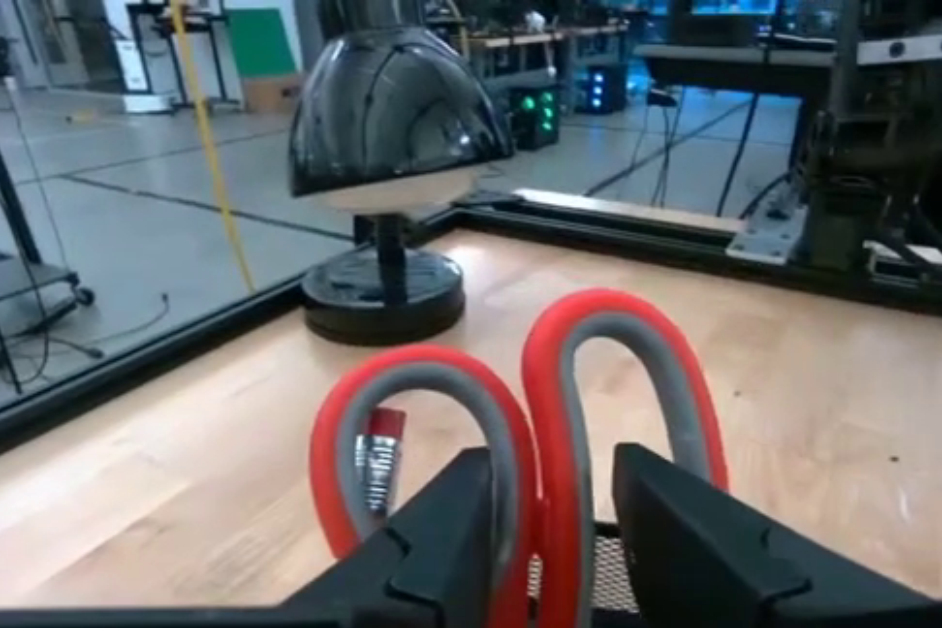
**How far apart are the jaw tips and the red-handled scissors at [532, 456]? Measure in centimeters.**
0.3 cm

